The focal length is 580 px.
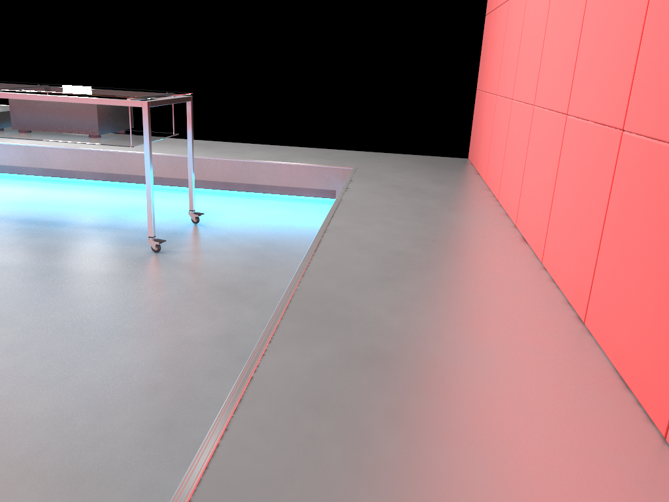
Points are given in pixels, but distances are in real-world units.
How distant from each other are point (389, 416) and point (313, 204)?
277 centimetres

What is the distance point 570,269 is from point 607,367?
1.40 ft

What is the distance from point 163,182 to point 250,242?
1472mm

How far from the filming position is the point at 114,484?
4.00 ft

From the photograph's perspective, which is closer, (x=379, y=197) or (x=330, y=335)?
(x=330, y=335)

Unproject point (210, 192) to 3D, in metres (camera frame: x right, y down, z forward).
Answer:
(-0.84, -0.40, 3.93)

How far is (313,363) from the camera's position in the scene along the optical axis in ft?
4.09

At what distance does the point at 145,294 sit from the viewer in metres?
2.19

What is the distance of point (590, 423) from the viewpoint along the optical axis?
3.55 feet

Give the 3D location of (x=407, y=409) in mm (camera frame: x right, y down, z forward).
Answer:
(138, 299, 1095)

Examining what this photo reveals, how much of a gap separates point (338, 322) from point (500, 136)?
1.95 m

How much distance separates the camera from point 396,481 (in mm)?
902

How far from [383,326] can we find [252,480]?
2.06 feet

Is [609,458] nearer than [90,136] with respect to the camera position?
Yes

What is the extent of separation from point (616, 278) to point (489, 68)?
2.65 meters

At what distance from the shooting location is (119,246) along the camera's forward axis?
8.96 feet

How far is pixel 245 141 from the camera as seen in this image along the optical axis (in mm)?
4514

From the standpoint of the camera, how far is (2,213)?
316 cm

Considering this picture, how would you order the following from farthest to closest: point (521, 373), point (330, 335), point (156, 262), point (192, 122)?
1. point (192, 122)
2. point (156, 262)
3. point (330, 335)
4. point (521, 373)

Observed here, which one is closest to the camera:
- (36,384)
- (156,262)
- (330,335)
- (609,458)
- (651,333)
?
(609,458)

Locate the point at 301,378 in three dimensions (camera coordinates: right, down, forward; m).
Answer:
(-0.07, 0.26, 1.18)

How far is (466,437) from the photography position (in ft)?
3.35

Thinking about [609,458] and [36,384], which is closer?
[609,458]
